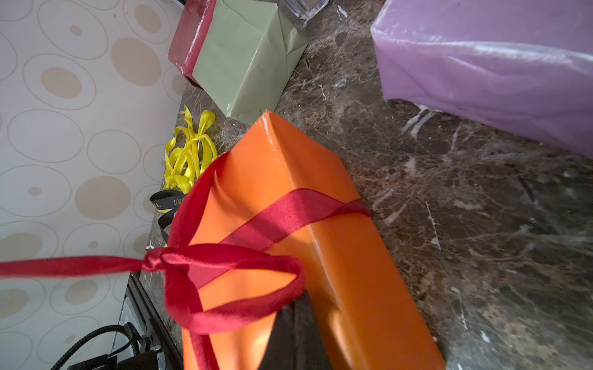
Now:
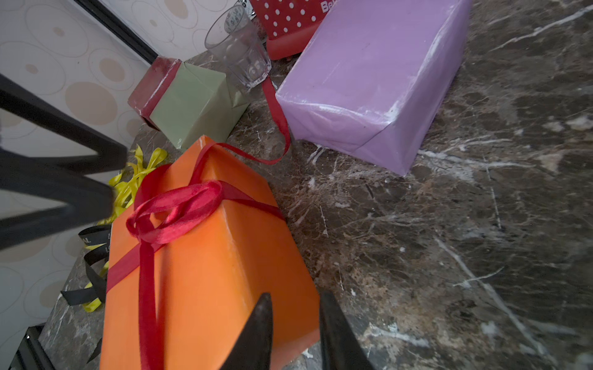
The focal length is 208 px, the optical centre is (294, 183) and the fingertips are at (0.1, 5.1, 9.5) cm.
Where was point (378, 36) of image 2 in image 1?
out of view
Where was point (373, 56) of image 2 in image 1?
out of view
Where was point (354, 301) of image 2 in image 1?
[487, 349]
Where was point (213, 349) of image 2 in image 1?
out of view
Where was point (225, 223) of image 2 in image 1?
[321, 263]
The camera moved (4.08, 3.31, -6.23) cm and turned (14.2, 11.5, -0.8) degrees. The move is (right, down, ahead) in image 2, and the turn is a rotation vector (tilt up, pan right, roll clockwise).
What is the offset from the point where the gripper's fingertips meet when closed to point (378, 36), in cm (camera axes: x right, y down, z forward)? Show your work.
Same point in image 1: out of view, so can't triangulate
Depth by eye: about 18.2 cm
Right of the camera: about 7.3 cm
Down from the camera: about -12.0 cm
From the fingertips = (right, down, depth) - fingertips = (7.3, -12.0, 18.2) - (0.1, 5.1, 9.5) = (7.2, -17.1, 8.7) cm
Is that point where the fingertips would close? no
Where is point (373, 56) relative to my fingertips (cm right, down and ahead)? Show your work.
Same point in image 1: out of view, so can't triangulate
Depth by eye: about 17.6 cm
Right of the camera: about 6.7 cm
Down from the camera: about -10.0 cm
From the fingertips = (right, down, depth) - fingertips = (6.7, -10.0, 17.6) - (0.1, 5.1, 9.5) = (6.6, -15.1, 8.1) cm
Is that point where the fingertips would close? no
